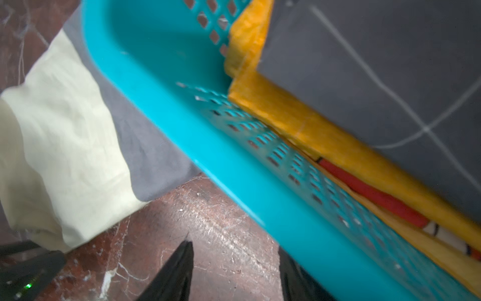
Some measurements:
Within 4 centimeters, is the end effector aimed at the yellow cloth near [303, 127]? no
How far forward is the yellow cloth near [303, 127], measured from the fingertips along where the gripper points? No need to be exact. Looks like 3 centimeters.
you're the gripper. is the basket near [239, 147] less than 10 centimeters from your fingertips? yes
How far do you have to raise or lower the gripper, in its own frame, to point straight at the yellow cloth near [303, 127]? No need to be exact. Go 5 centimeters up.
